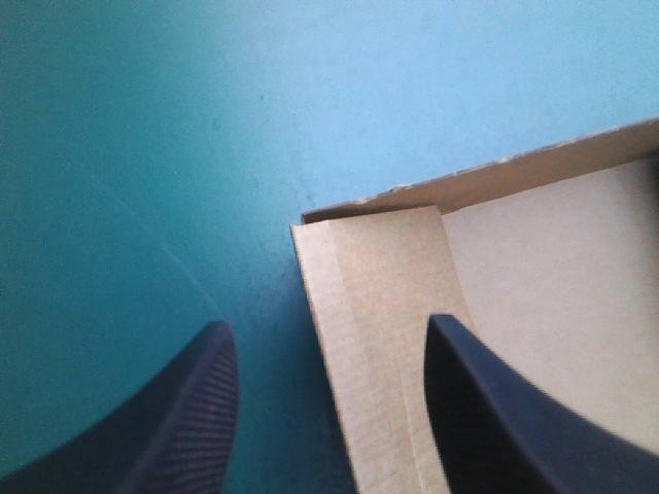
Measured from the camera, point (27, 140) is 0.31 metres away.
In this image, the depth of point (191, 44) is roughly 0.32 metres.
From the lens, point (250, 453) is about 0.28 metres away.
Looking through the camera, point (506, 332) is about 0.29 metres away.
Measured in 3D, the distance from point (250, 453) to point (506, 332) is 0.16 metres.
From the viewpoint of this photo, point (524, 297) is 0.30 metres away.
